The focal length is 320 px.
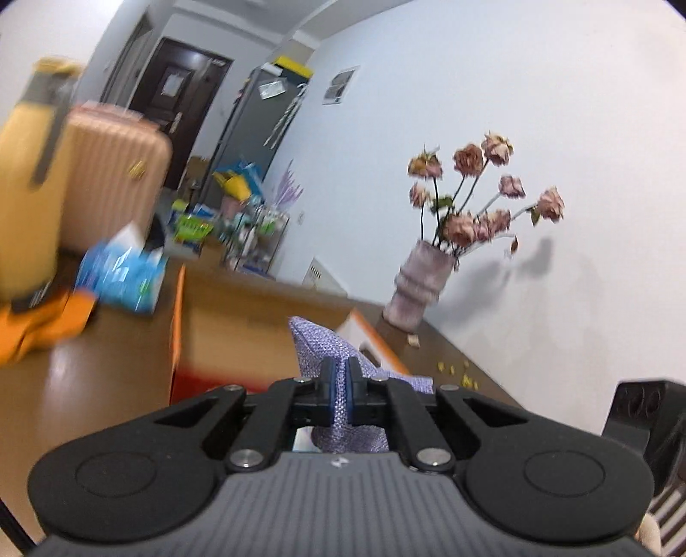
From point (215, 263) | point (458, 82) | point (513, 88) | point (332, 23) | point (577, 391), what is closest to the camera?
point (577, 391)

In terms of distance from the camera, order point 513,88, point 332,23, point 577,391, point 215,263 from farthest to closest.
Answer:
point 332,23, point 215,263, point 513,88, point 577,391

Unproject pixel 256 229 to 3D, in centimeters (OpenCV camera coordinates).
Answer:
(-59.5, -39.5, 215.9)

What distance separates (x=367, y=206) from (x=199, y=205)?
196.2 centimetres

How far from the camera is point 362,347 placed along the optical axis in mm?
557

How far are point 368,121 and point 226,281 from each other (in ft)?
5.100

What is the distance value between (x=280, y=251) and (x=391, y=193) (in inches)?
42.84

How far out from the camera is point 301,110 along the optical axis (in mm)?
2684

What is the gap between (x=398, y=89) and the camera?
150.2cm

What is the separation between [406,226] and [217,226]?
6.494 feet

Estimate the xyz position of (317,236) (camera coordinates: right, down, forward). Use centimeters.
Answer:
(-14.7, -29.3, 186.7)

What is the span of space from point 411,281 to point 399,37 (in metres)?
1.815

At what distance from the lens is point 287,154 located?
264.9 centimetres

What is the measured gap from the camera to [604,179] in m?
0.622

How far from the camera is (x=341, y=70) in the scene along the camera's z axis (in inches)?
86.21

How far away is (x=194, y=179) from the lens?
3708 mm

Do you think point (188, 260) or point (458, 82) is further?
point (458, 82)

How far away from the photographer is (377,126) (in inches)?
62.81

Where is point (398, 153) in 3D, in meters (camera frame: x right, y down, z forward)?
(0.266, -0.626, 1.403)

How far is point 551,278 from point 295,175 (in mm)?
2074

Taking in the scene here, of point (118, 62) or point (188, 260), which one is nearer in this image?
point (188, 260)

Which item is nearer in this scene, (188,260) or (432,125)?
(188,260)

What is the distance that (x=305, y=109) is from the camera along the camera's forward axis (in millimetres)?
2590
